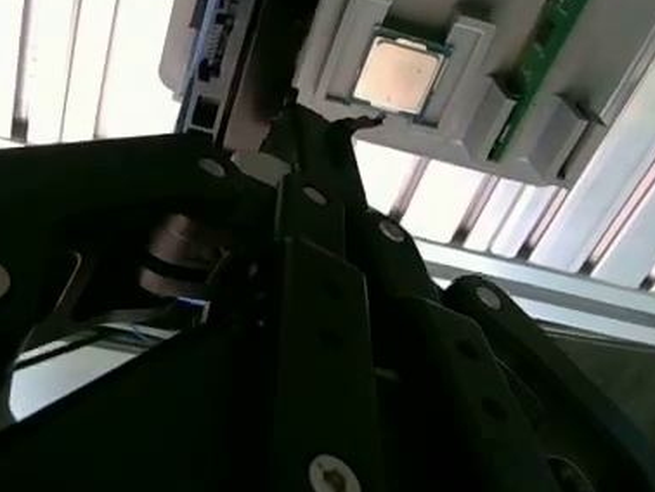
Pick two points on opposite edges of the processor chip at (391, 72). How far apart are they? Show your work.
Real size ≈ 3.2 cm
Opposite edges: (364, 62), (430, 88)
Size in the image = √((430 - 364)² + (88 - 62)²) = 71 px
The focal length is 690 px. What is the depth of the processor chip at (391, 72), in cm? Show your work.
Depth = focal length × real size / size in the image = 690 × 3.2 / 71 = 31.1 cm
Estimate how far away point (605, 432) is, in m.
0.10
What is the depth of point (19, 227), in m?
0.08
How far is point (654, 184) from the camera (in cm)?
35.3
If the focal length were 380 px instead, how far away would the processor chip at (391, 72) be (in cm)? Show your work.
Depth = focal length × real size / size in the image = 380 × 3.2 / 71 = 17.1 cm
